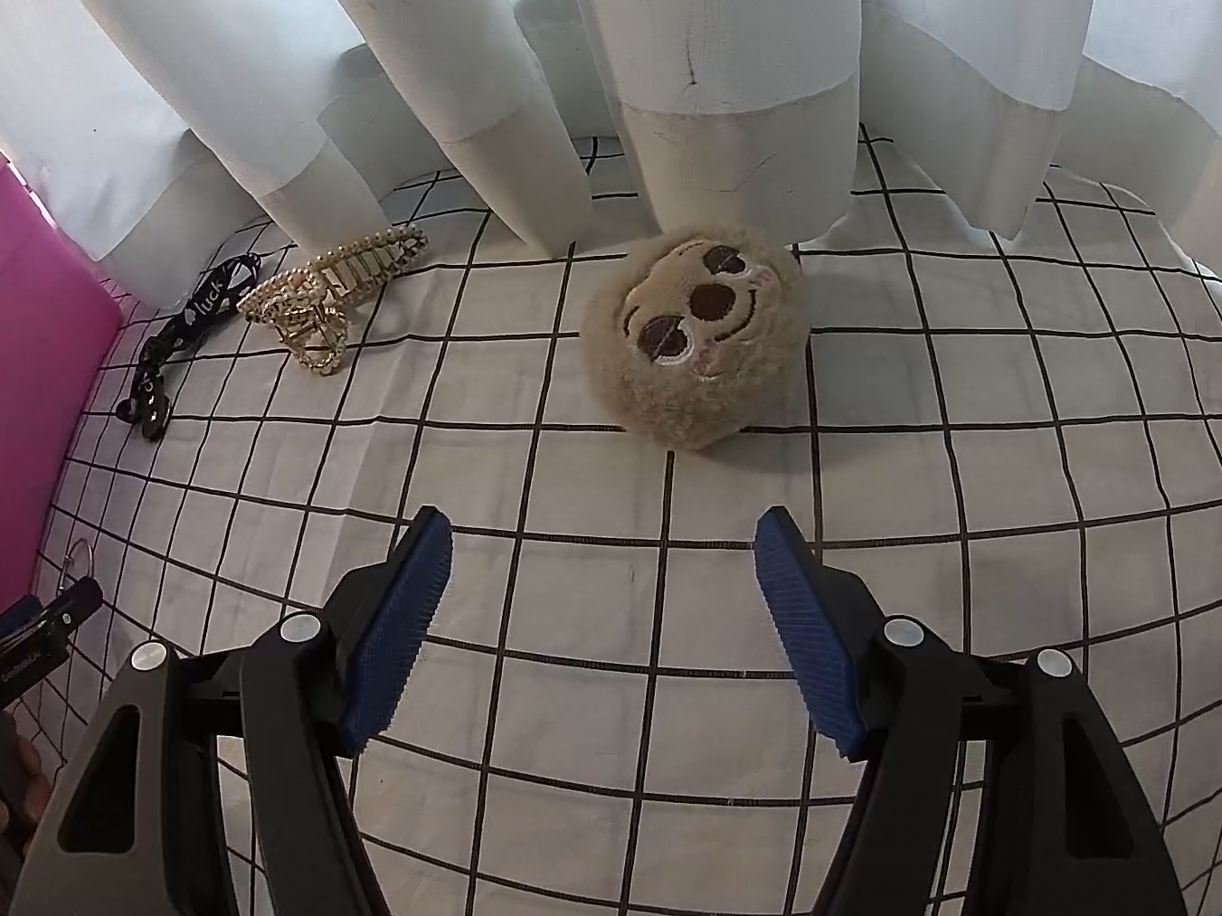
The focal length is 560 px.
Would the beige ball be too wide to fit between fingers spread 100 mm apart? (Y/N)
N.
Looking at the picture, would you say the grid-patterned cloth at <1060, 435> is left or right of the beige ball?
right
